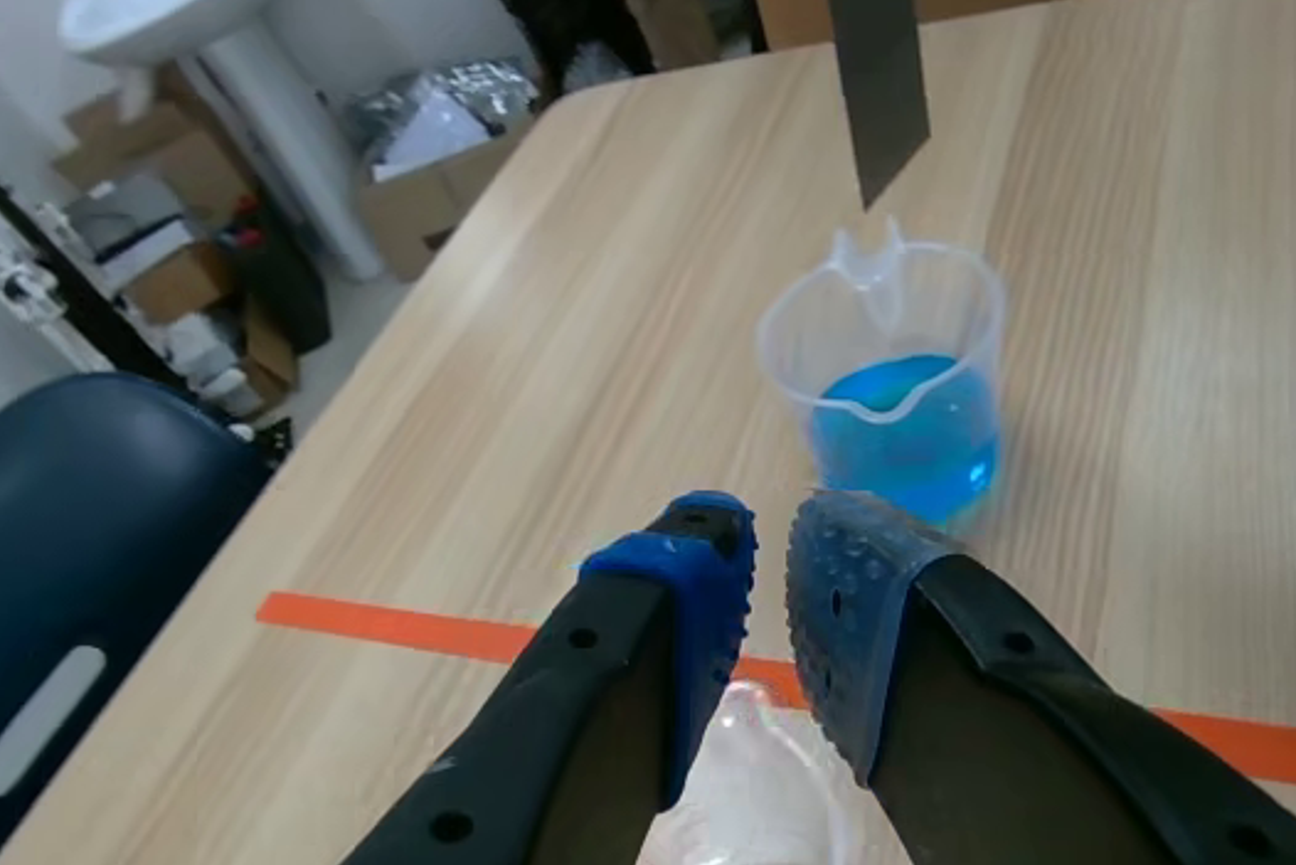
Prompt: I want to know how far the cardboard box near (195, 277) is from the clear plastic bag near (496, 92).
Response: Approximately 864 millimetres

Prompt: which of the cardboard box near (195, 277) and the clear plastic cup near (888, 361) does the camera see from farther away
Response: The cardboard box

